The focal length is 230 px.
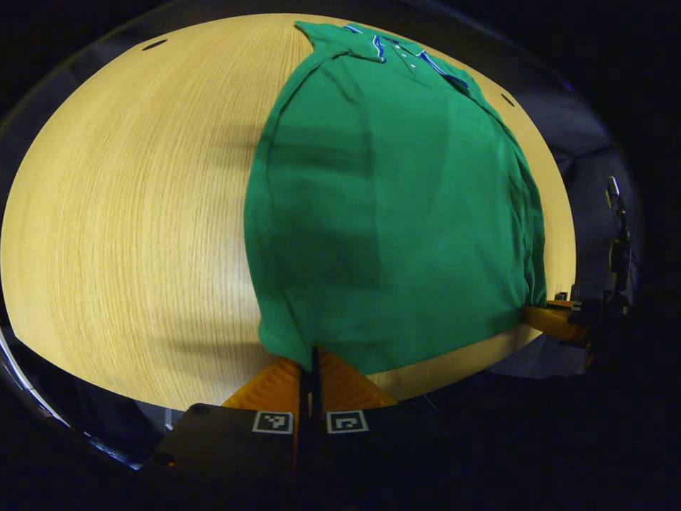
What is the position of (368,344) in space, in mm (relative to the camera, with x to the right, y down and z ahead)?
(23, 76, 160)

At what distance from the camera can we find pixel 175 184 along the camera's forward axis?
0.408 ft

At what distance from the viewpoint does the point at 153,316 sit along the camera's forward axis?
0.378ft

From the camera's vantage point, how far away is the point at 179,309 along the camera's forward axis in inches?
4.83

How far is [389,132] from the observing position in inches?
6.81

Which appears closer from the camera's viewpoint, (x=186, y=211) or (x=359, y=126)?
(x=186, y=211)

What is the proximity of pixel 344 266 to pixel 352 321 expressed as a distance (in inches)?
1.81

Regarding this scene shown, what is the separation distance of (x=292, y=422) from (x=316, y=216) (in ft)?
0.443

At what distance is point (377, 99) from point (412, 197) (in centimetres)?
12.2

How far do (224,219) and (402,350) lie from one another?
178mm

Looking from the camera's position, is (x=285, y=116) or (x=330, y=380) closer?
(x=330, y=380)

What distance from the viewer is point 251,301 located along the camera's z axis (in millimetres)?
139

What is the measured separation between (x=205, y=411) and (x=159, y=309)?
0.102 metres

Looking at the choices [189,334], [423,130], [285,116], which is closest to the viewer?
[189,334]

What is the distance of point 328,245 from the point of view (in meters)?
0.154

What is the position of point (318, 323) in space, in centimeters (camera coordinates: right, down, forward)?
(-1.5, 5.3, 15.0)

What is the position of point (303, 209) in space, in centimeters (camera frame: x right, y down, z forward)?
(-2.5, -3.5, 15.0)

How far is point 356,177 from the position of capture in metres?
0.161

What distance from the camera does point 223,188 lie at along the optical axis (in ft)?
0.447

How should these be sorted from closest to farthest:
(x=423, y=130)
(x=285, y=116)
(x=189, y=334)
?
(x=189, y=334), (x=285, y=116), (x=423, y=130)

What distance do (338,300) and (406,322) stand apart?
6.2 centimetres

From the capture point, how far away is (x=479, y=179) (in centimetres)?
20.5

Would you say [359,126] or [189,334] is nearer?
[189,334]
